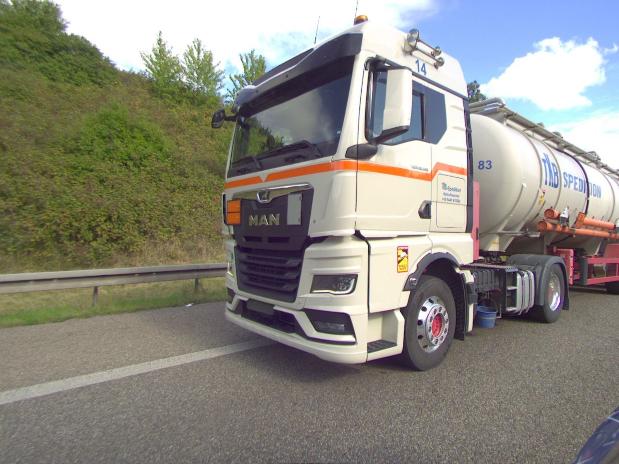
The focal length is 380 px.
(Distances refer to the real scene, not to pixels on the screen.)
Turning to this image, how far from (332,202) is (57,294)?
8.27m

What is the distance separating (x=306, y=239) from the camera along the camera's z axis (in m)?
3.72

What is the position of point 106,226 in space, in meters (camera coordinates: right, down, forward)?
(-5.44, -0.14, 10.31)

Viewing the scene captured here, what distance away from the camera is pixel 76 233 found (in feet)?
33.7

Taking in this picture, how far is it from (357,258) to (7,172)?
1192 centimetres

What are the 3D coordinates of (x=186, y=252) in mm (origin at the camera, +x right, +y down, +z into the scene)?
(-3841, 606, 12033)

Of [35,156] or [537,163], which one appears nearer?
[537,163]

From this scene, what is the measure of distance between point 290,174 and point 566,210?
210 inches

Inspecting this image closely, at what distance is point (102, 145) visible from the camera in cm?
1266

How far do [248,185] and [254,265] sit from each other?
2.99ft

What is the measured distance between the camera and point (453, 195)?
4359mm

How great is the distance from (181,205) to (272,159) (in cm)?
975

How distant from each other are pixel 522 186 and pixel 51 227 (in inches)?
408

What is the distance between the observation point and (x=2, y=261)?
924cm

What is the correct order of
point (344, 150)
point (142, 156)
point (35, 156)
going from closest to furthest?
point (344, 150)
point (35, 156)
point (142, 156)

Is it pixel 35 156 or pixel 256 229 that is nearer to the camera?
pixel 256 229

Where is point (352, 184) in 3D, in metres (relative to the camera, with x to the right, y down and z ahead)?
(0.38, -0.41, 3.38)

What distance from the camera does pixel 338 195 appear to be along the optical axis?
3401 millimetres

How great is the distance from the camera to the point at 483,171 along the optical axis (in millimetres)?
6075

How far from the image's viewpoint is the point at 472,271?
503cm

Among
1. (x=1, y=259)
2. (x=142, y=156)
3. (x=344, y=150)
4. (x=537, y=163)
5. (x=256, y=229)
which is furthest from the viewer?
(x=142, y=156)

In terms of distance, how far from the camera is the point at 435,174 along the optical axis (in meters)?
4.12

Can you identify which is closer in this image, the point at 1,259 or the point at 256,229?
the point at 256,229
